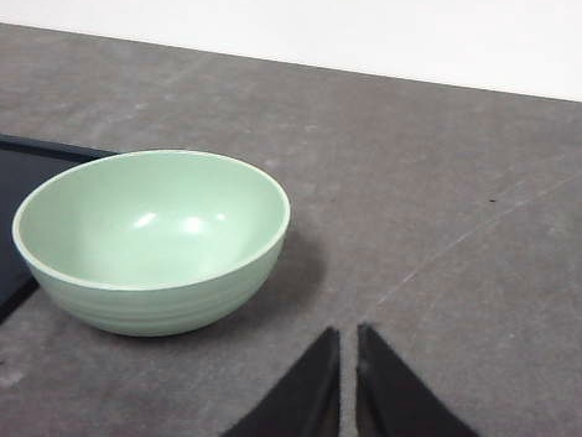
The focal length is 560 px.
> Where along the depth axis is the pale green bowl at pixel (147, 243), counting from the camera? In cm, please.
approximately 35.9 centimetres
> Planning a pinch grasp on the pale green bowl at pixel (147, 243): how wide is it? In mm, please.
approximately 121 millimetres
